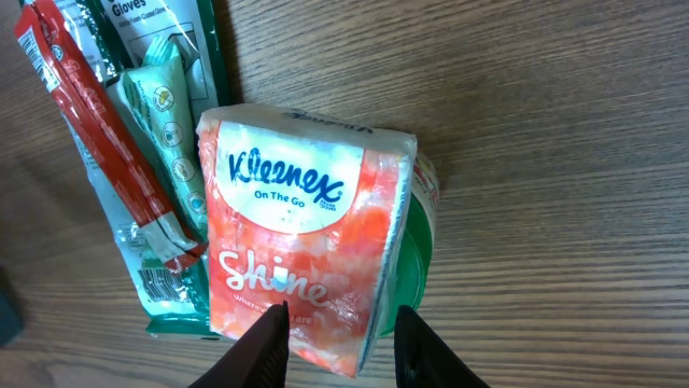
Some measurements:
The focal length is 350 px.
Q: what's the real distance pixel [185, 350] to pixel [600, 340]
A: Roughly 12.7 inches.
Q: Tell me the distance from the viewpoint to pixel [679, 134].
A: Roughly 5.8 inches.
Q: Next, the distance between pixel [285, 197] and pixel [258, 33].
A: Roughly 5.4 inches.
